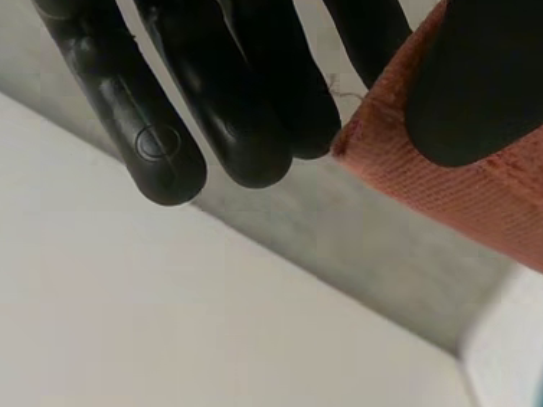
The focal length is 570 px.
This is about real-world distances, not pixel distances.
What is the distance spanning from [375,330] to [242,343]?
23.8 cm

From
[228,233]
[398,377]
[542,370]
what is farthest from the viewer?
[228,233]

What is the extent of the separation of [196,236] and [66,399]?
0.32m

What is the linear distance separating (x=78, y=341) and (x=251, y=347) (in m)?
0.18

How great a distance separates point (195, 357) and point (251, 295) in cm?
15.2

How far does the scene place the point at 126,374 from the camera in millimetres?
512

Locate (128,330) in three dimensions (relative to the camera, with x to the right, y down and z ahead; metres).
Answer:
(-0.136, 0.122, 0.559)

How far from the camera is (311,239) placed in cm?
82.5

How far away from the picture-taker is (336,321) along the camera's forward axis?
0.75 m

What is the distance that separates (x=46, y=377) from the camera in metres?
0.47

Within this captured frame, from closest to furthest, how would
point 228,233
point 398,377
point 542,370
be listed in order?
1. point 542,370
2. point 398,377
3. point 228,233

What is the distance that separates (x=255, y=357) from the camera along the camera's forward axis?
61.1cm

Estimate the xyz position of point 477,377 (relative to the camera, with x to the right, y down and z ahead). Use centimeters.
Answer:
(27.3, 23.2, 73.2)

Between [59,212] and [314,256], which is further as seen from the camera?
[314,256]

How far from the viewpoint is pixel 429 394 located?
69.9cm

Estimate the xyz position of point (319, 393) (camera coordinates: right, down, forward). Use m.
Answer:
(0.052, 0.204, 0.607)

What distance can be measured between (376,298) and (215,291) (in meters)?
0.28

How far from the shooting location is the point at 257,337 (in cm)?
64.2

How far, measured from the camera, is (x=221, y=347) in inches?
23.60

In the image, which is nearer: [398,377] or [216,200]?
[398,377]

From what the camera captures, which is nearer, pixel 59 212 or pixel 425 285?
pixel 59 212

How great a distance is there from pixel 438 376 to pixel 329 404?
0.22 m

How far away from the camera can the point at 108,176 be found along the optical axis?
77.9 cm
